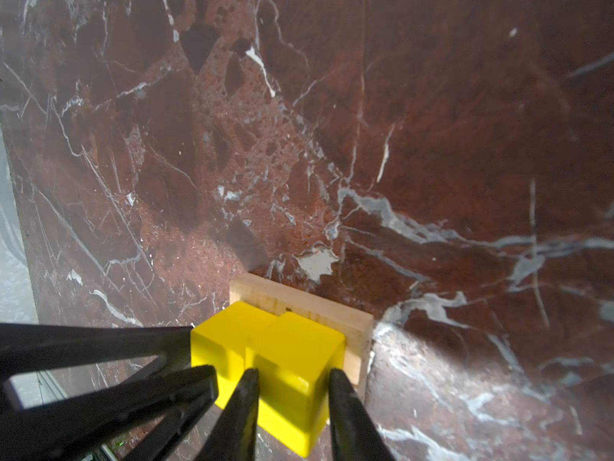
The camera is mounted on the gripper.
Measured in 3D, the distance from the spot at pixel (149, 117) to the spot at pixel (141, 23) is five centimetres.
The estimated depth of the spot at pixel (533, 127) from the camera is eight centimetres.
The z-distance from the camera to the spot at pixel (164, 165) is eighteen centimetres.
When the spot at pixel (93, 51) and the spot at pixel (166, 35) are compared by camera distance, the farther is the spot at pixel (93, 51).
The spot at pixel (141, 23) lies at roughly sixteen centimetres from the camera.
